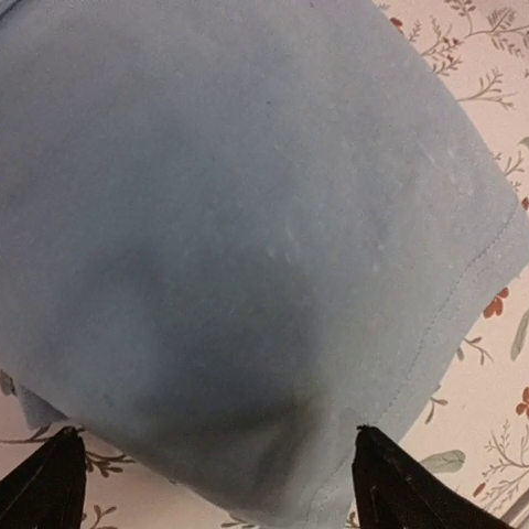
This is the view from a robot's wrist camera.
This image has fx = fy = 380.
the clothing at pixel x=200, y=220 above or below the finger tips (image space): Above
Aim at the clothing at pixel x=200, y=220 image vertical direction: Up
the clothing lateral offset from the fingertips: Left: 0.6 cm
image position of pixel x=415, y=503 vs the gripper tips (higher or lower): Lower
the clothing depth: 11.9 cm
